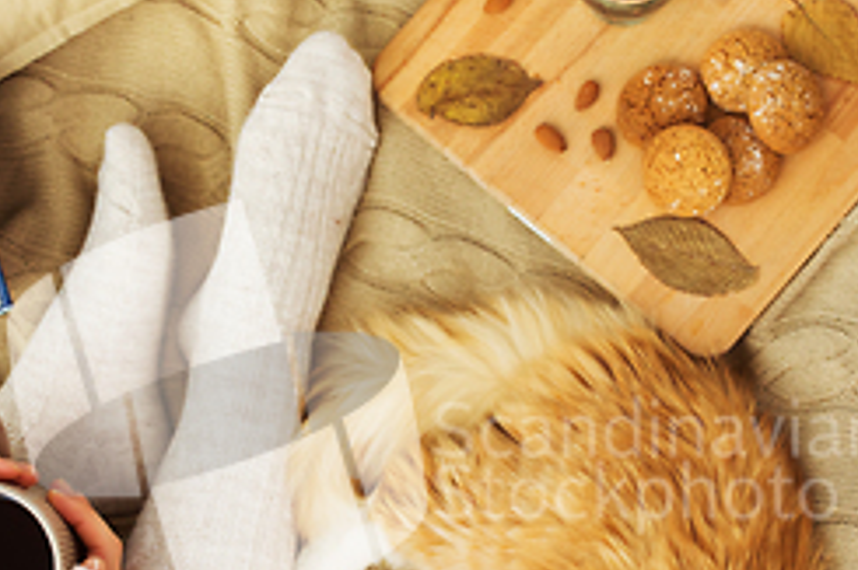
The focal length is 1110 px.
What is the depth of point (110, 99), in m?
0.717
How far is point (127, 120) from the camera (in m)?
0.720
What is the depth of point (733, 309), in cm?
64.2
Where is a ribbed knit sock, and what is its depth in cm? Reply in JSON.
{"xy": [99, 337], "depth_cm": 67.3}
